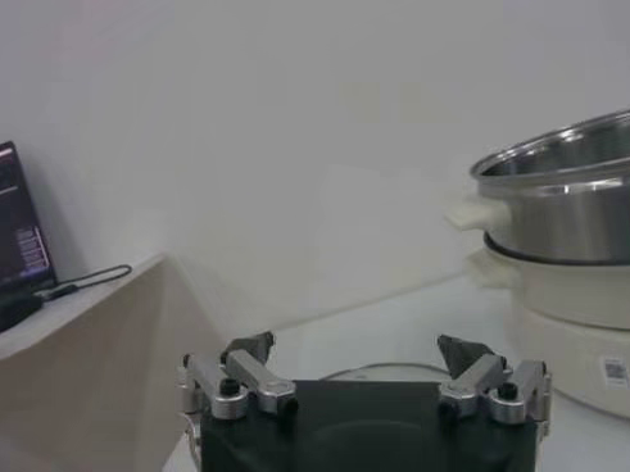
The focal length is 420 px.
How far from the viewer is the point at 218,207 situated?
733mm

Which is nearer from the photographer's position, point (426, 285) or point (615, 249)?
point (615, 249)

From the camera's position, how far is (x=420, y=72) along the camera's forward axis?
0.657 meters

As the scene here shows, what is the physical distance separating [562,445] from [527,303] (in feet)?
0.400

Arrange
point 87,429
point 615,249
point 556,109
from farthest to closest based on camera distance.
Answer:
1. point 87,429
2. point 556,109
3. point 615,249

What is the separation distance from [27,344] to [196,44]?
0.481m

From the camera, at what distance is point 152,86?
2.277 feet

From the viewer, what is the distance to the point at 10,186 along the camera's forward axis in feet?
2.401

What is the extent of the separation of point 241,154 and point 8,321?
38.8cm

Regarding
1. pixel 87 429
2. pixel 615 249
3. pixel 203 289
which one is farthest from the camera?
pixel 87 429

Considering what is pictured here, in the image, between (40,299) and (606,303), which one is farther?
(40,299)

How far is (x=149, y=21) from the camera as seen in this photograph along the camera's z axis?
0.670 m

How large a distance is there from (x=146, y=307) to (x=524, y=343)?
0.639 metres

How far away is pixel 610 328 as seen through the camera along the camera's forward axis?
315 mm

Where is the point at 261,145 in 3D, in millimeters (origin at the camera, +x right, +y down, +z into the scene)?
(-87, -149, 702)

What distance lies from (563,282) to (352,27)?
0.504m

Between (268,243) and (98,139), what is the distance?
0.330 m

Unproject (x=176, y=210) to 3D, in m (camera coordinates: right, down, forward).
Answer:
(-0.237, -0.043, 0.740)

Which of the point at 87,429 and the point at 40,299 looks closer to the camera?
the point at 40,299

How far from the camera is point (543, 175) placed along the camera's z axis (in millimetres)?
303

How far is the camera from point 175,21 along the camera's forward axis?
66.8 centimetres

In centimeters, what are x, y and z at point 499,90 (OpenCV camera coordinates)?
(29.4, -23.2, 65.3)

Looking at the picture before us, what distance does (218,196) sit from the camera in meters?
0.729
